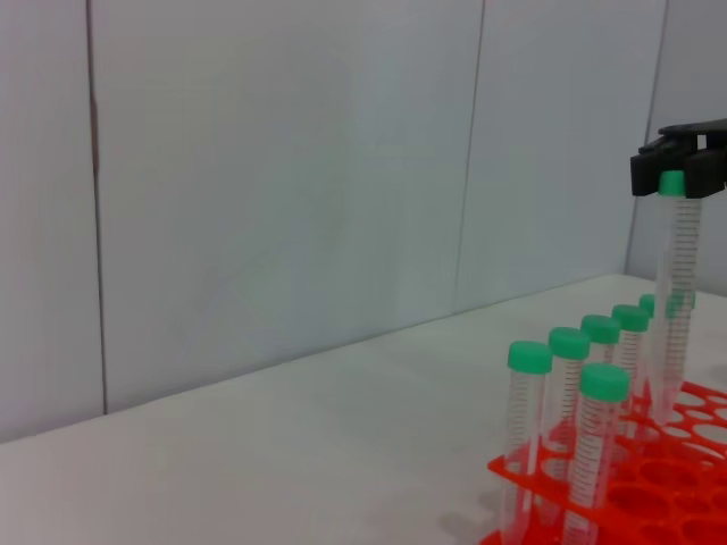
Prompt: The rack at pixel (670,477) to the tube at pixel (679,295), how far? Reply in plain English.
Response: Straight-line distance, the rack at pixel (670,477) to the tube at pixel (679,295): 10.7 cm.

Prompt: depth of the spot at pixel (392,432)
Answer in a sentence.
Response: The camera is separated from the spot at pixel (392,432) by 50.4 cm.

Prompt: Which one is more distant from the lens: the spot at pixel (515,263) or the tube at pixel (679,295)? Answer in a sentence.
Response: Comparing the tube at pixel (679,295) and the spot at pixel (515,263), the more distant object is the spot at pixel (515,263).

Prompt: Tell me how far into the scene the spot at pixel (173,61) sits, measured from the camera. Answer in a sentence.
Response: As far as I can tell, the spot at pixel (173,61) is 48.8 cm from the camera.

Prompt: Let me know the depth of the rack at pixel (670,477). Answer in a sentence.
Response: The range from the camera to the rack at pixel (670,477) is 36.1 cm.

